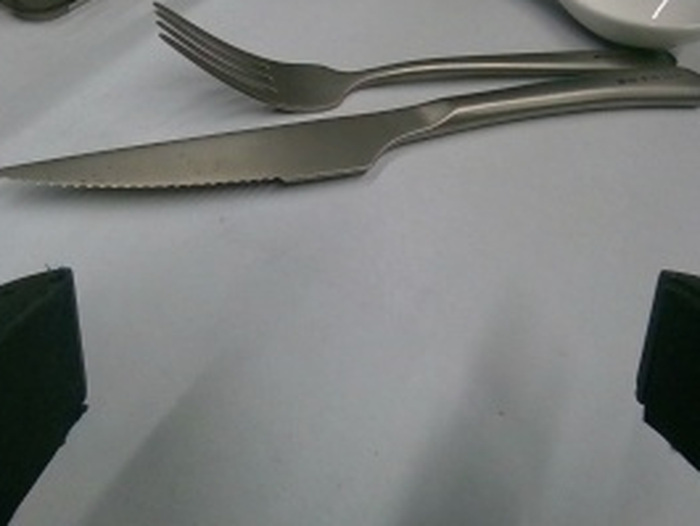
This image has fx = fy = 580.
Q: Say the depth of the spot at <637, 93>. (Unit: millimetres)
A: 203 millimetres
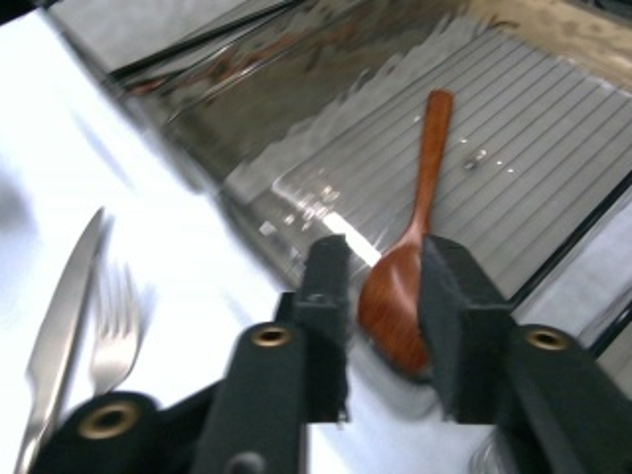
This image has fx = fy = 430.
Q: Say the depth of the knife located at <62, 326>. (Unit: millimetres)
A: 227 millimetres
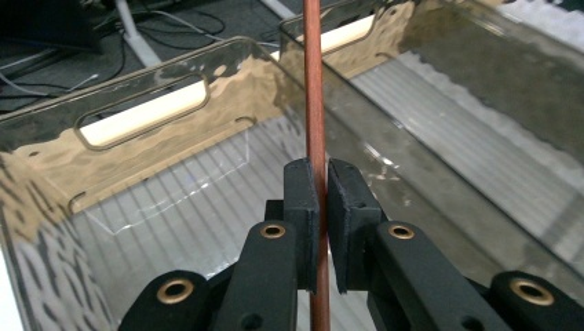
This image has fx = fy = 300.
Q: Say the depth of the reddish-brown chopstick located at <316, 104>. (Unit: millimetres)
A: 108 millimetres
